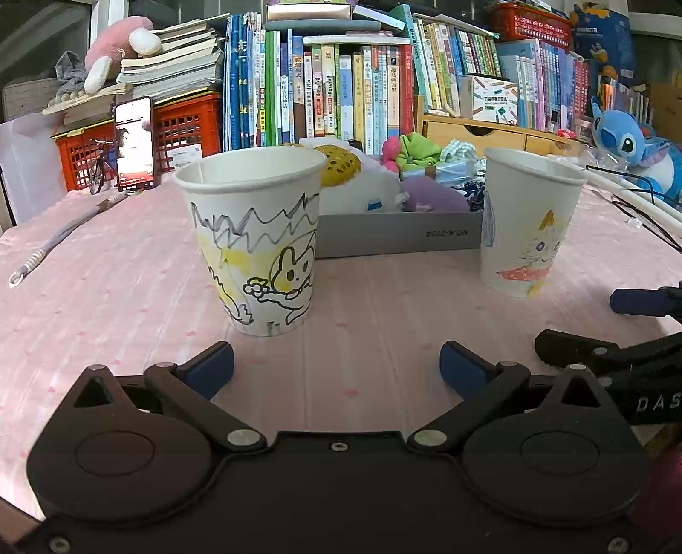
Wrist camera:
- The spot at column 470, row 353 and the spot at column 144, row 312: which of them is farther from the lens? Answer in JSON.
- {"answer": "spot at column 144, row 312"}
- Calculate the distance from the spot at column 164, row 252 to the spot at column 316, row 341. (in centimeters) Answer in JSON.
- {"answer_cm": 17.2}
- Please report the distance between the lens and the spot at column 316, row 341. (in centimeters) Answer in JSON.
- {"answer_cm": 16.6}
